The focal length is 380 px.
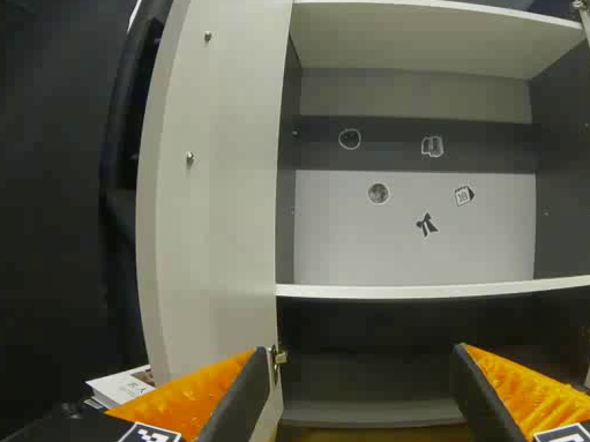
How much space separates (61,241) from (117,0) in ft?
2.815

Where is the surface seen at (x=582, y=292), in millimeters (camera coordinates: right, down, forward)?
(475, 154, 476)

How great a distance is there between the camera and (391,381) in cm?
58.4

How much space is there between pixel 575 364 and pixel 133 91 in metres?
1.328

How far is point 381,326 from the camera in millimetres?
729

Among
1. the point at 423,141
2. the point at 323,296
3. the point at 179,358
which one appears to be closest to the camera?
the point at 179,358

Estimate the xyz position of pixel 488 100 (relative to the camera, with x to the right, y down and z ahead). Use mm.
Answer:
(417, -299, 686)

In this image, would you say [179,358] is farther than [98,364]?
No

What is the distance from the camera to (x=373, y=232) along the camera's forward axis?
2.464ft

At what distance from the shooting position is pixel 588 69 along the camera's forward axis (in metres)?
0.434

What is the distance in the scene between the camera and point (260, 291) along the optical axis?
0.436 metres

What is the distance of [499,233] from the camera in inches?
27.63

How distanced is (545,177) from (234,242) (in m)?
0.640

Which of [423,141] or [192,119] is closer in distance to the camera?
[192,119]

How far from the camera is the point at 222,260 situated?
0.325m

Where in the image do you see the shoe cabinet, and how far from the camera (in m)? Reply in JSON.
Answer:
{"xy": [434, 118], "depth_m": 0.711}

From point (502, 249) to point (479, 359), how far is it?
683mm

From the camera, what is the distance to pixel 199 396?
0.116 m
